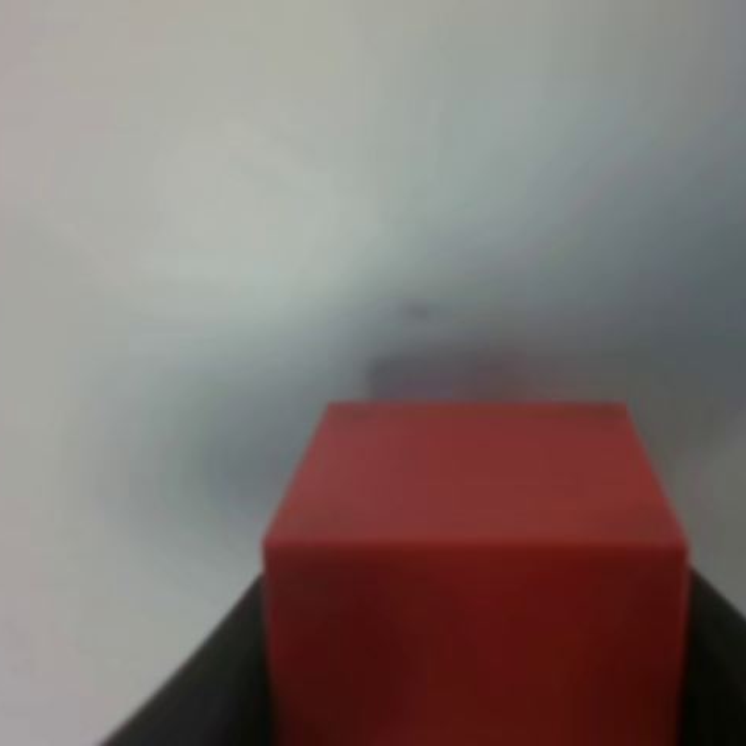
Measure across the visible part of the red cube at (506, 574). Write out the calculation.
Actual size ≈ 4.5 cm
Opposite edges: (264, 574), (687, 574)
Size in the image = 687 − 264 = 423 px
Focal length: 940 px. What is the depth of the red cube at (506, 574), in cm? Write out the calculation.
Depth = focal length × actual size / size in the image = 940 × 4.5 / 423 = 10.0 cm
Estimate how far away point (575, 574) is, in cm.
10.0
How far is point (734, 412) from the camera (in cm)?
12.9
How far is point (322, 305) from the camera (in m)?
0.129
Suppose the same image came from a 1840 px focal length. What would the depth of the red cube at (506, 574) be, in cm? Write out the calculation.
Depth = focal length × actual size / size in the image = 1840 × 4.5 / 423 = 19.6 cm
